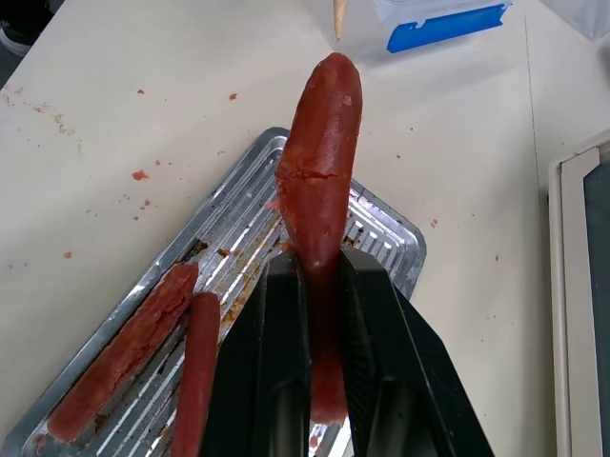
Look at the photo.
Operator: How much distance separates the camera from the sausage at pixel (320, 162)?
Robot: 8.7 centimetres
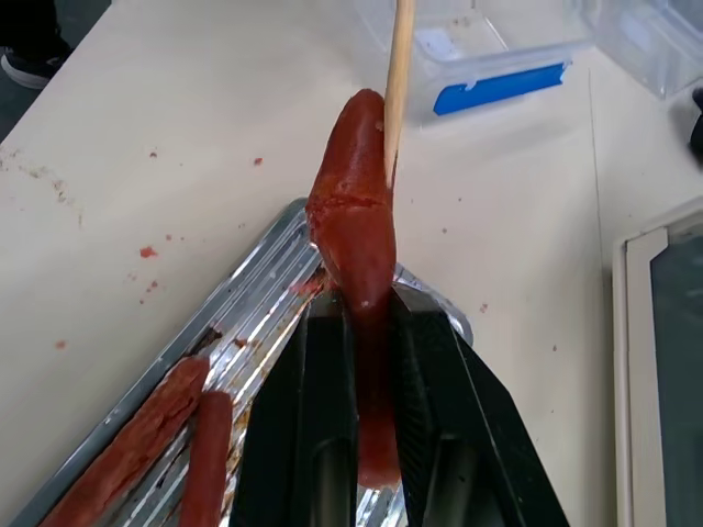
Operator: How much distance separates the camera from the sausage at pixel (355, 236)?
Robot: 8.5 centimetres
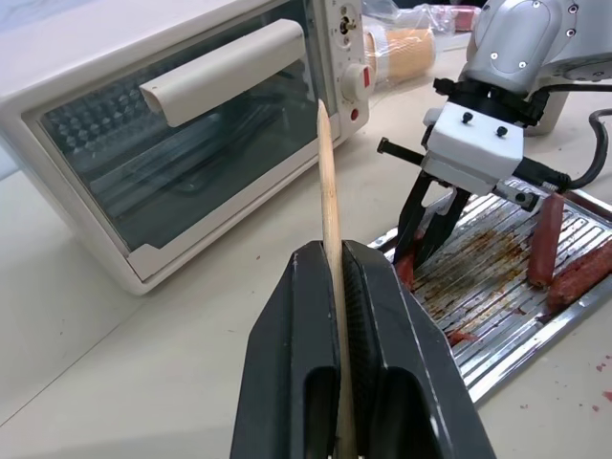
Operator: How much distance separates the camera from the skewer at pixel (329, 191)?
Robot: 10.9 centimetres
